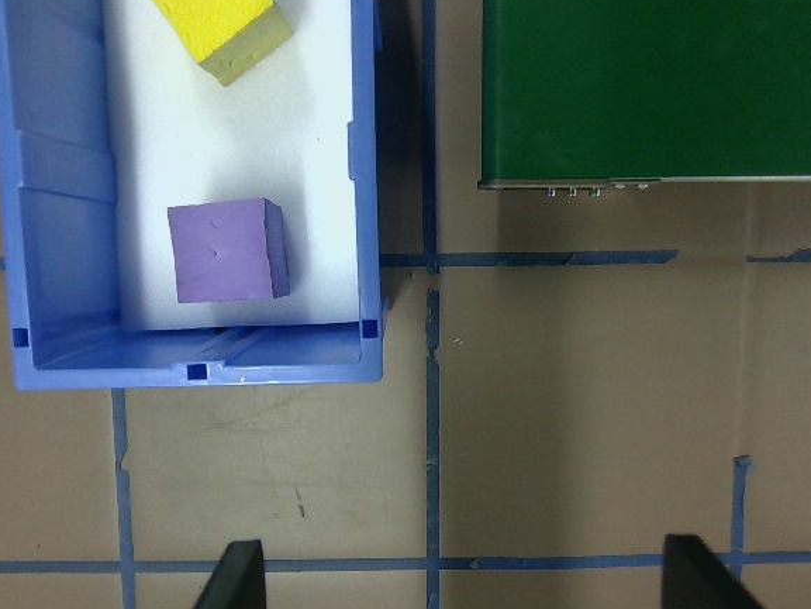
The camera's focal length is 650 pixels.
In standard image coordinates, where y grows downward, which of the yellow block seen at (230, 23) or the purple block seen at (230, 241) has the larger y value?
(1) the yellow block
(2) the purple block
2
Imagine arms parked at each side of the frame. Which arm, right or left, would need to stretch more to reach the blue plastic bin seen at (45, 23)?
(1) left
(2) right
2
